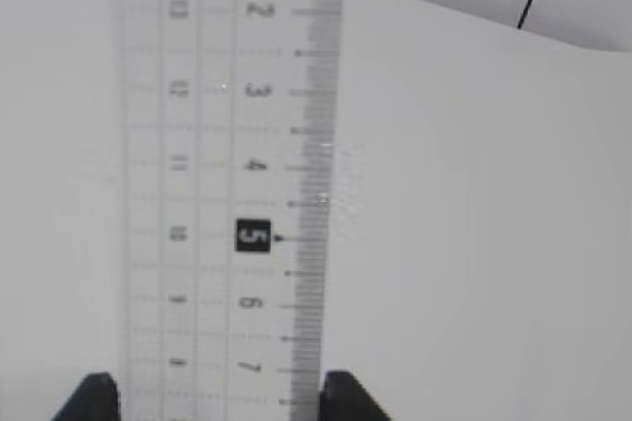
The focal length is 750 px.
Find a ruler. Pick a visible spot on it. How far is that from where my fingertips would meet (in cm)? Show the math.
Where the fingertips would meet: pixel (213, 394), depth ≈ 12.1 cm
Ruler: pixel (228, 25), depth ≈ 9.7 cm
Forward = object depth - fingertip depth = 9.7 - 12.1 = -2.4 cm
Right of the fingertips ≈ 0.2 cm
Down from the fingertips ≈ -5.3 cm
Total distance = sqrt(forward^2 + right^2 + down^2) = sqrt((-2.4)^2 + 0.2^2 + (-5.3)^2) = 5.8 cm
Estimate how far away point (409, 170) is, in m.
0.500
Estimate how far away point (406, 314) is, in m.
0.397
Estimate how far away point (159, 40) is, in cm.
9.9
